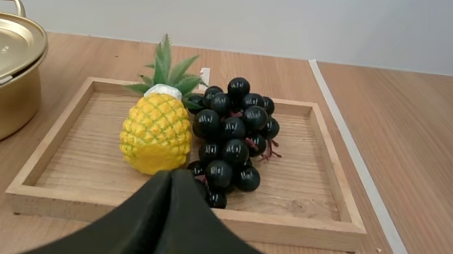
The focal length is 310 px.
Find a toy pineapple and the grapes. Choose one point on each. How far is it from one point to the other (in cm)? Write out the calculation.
Toy pineapple: pixel (156, 130), depth ≈ 23.3 cm
Grapes: pixel (231, 132), depth ≈ 24.9 cm
Gap across the image ≈ 5.8 cm
Depth gap = 24.9 - 23.3 = 1.6 cm
Total distance = √(gap across the image² + depth gap²) = √(5.8² + 1.6²) = 6.0 cm
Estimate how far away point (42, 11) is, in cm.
46.9
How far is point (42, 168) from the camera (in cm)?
25.6
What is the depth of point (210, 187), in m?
0.231
